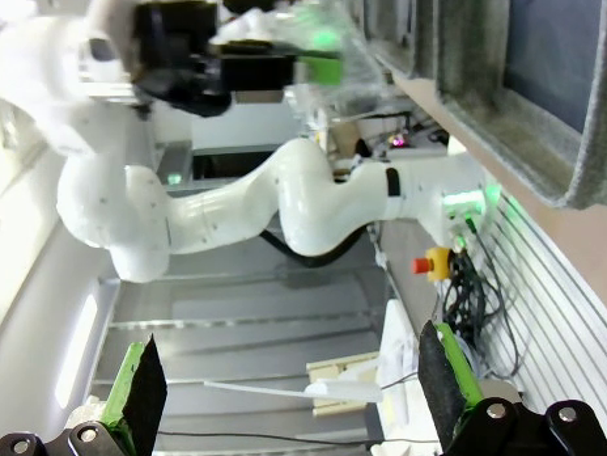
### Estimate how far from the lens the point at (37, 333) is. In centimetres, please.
235 centimetres

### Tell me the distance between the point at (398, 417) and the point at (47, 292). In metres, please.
2.27 metres

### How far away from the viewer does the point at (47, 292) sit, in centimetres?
257 centimetres

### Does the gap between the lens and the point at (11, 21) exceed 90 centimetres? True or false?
true

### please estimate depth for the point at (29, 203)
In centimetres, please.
240 centimetres

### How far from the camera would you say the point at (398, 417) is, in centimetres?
114 centimetres

